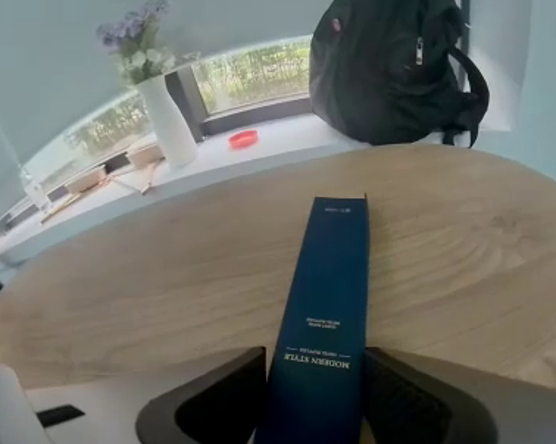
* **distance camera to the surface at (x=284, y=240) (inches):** 7
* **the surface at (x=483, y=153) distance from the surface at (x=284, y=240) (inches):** 11
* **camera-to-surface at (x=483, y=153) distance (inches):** 8
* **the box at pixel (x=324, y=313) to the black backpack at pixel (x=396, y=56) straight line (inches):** 17
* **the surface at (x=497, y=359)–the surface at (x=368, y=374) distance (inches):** 3
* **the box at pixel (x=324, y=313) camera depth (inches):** 4
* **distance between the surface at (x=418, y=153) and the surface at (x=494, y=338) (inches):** 9
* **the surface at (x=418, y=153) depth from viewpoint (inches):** 9
